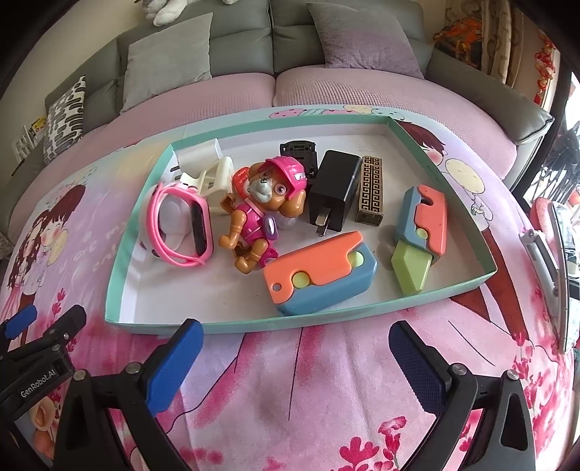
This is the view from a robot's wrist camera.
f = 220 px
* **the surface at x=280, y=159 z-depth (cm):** 13.2
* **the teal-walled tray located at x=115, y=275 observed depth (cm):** 13.6
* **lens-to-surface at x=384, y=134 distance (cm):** 24.5
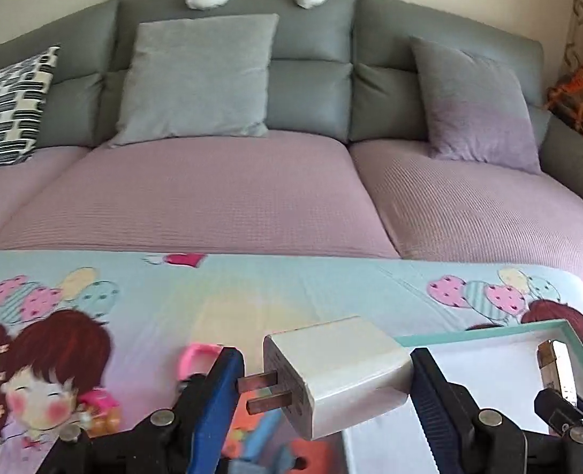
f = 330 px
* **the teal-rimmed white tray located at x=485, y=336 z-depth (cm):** 28.0
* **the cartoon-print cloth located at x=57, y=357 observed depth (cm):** 25.7
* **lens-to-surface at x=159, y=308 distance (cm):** 32.7
